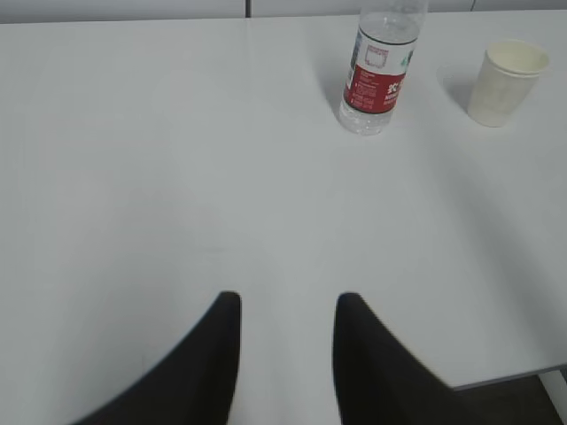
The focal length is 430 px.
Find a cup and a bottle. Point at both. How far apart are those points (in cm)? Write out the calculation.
Cup: pixel (509, 81), depth ~ 47.6 cm
Bottle: pixel (376, 74), depth ~ 44.2 cm
Difference across the image ~ 15.1 cm
Depth difference = 47.6 - 44.2 = 3.4 cm
Distance = sqrt(difference across the image**2 + depth difference**2) = sqrt(15.1**2 + 3.4**2) = 15.5 cm
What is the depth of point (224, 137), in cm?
48.5
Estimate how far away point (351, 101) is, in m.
0.480
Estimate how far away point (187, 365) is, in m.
0.082
